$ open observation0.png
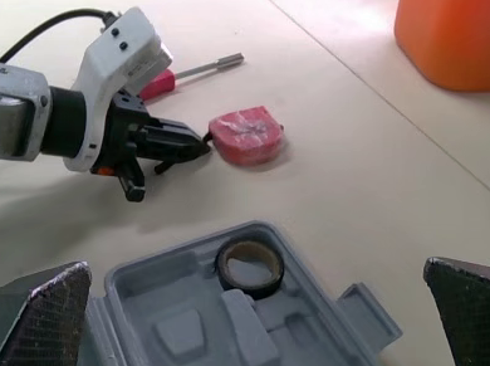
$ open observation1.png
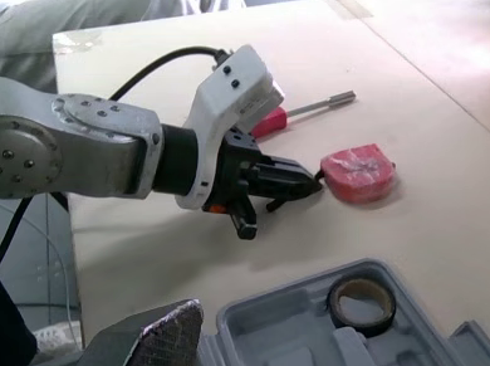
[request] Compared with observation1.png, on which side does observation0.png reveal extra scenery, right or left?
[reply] Right.
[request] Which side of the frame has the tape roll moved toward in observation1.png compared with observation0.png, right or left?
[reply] Right.
